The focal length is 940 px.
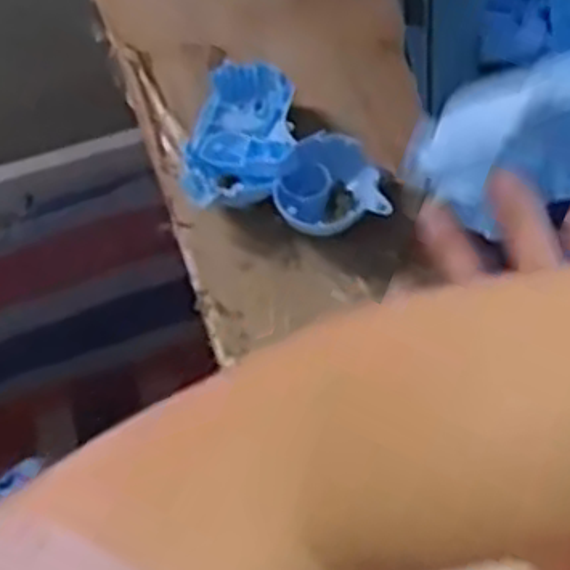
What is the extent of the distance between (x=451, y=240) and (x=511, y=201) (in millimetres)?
33

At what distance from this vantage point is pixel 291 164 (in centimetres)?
57.7

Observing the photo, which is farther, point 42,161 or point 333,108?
point 42,161

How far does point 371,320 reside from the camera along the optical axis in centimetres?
25.2

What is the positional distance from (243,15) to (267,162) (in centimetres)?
22.0

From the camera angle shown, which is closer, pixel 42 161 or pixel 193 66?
pixel 193 66

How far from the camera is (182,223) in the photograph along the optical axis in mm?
592

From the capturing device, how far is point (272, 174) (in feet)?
1.895

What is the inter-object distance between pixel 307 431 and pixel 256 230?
1.199 feet

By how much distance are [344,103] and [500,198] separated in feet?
1.114

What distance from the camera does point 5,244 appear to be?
1.059 m

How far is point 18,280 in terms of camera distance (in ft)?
4.314

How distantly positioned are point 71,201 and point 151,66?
1.415 ft

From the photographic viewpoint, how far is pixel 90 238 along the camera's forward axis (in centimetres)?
134.3

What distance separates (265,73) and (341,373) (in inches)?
16.91

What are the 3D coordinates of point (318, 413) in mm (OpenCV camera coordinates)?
(9, 31, 237)

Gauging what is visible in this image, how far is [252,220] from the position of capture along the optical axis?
592 millimetres

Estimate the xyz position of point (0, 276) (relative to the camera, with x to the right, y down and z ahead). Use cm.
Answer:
(-38.1, -1.4, 129.8)

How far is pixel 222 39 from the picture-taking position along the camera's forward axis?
0.707 meters

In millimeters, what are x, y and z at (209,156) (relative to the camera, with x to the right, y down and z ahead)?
(-48, -82, 596)
